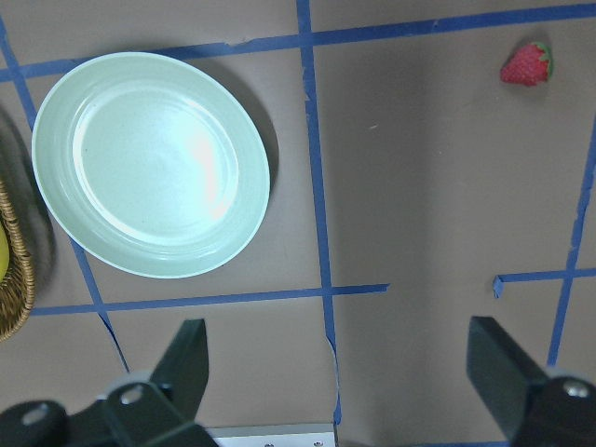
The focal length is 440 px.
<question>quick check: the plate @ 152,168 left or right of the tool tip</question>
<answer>left</answer>
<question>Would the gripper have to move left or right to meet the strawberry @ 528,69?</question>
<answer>right</answer>
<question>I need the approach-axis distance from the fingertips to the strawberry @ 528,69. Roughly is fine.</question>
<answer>approximately 19 cm</answer>
